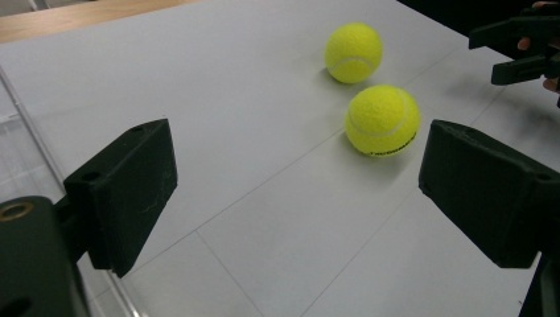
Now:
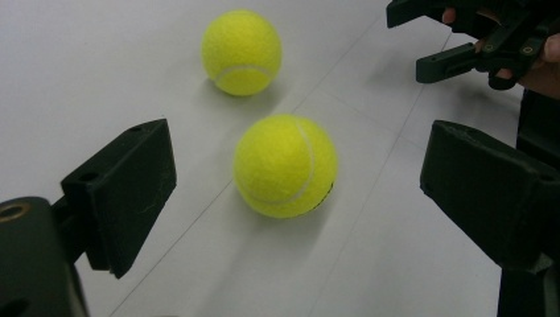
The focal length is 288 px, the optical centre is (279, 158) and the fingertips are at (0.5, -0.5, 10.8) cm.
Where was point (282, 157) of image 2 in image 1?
[387, 104]
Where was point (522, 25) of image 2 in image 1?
out of view
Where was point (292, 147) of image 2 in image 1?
[394, 99]
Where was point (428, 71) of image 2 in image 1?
[502, 75]
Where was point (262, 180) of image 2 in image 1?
[370, 117]
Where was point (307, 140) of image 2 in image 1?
[403, 98]
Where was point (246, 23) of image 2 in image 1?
[363, 30]
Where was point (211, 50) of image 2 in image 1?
[336, 45]
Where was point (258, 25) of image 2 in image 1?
[371, 33]
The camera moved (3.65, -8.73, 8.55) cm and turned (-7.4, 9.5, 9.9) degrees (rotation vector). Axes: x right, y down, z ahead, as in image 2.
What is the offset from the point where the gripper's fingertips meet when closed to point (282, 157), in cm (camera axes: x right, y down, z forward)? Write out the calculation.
Match in image 1: (387, 104)
Lens distortion: small
Without the rotation = (387, 104) rotated by (7.4, -9.5, -9.9) degrees = (325, 54)
Disparity in y = 54 - 157 = -103 px
Pixels from centre = 54 - 158 = -104 px
Depth = (focal length * move down - pixels from centre * move ahead) / disparity = (288 * (-8.73) - (-104) * 8.55) / (-103) = (-2514.24 - (-889.2)) / (-103) = -1625.04 / (-103) = 15.8 cm
Right of the camera = (x - centre x) * depth / focal length = (282 - 279) * 15.8 / 288 = 0.2 cm
Down from the camera = (y - centre y) * depth / focal length = (157 - 158) * 15.8 / 288 = -0.1 cm
From the fingertips = (right, down, depth) - fingertips = (0.2, -0.1, 15.8) - (0.5, -0.5, 10.8) = (-0.3, 0.4, 5.0) cm
Would the fingertips close on that exact spot? no
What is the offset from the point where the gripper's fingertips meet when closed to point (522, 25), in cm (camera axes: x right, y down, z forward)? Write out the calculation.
Match in image 1: out of view, so can't triangulate
Depth: about 21.3 cm
Right of the camera = (x - centre x) * depth / focal length = (522 - 279) * 21.3 / 288 = 18.0 cm
Down from the camera = (y - centre y) * depth / focal length = (25 - 158) * 21.3 / 288 = -9.8 cm
From the fingertips = (right, down, depth) - fingertips = (18.0, -9.8, 21.3) - (0.5, -0.5, 10.8) = (17.5, -9.3, 10.5) cm
Would the fingertips close on that exact spot? no
